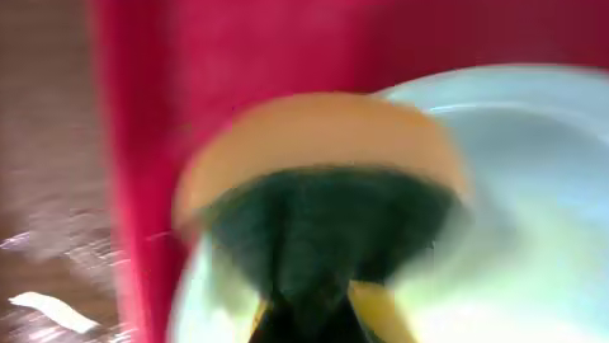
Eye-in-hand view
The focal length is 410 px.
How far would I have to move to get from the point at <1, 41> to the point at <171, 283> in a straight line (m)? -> 0.094 m
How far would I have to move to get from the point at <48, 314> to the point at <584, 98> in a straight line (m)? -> 0.189 m
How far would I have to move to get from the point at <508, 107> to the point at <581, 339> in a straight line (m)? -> 0.082 m
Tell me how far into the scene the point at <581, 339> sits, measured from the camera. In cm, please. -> 13.2 cm
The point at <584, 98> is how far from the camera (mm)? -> 112 mm
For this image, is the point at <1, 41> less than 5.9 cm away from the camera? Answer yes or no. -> No
